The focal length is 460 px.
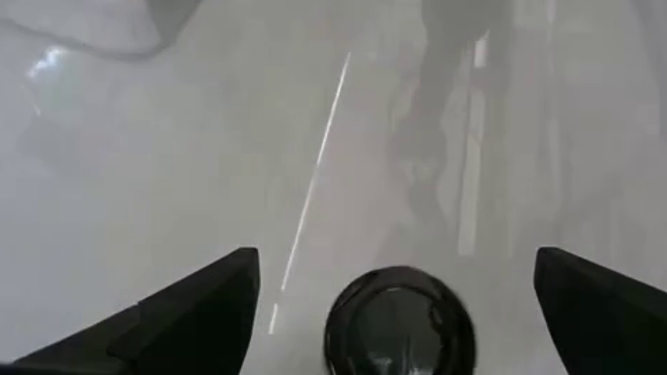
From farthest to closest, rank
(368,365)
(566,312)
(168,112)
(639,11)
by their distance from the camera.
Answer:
(639,11) > (168,112) > (368,365) > (566,312)

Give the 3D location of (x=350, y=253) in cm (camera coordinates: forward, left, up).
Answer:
(25.1, -1.0, -3.6)

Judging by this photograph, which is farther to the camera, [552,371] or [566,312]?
[552,371]

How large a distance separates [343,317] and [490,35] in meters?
0.281

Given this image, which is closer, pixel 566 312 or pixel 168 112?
pixel 566 312

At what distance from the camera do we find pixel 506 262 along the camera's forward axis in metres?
0.252

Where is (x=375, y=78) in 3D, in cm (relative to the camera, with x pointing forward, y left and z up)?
(31.2, -2.9, 7.5)

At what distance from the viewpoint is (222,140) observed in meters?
0.282

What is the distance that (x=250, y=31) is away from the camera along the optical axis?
1.072ft

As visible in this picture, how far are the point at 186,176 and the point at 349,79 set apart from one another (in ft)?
0.405

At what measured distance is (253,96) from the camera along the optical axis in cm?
29.9

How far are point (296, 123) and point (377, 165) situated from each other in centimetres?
5.8

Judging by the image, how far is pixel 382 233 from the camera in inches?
10.14

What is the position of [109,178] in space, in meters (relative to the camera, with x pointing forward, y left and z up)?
(0.266, 0.127, 0.005)

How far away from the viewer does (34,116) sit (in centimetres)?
28.4

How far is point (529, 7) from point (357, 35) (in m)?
0.146

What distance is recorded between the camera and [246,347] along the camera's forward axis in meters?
0.097

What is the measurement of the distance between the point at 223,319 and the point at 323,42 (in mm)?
272

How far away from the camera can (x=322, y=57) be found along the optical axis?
12.55 inches

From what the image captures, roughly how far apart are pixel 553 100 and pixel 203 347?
0.305m

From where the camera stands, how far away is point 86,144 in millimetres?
276

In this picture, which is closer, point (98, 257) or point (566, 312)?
point (566, 312)

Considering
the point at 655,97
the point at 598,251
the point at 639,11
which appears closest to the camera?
the point at 598,251
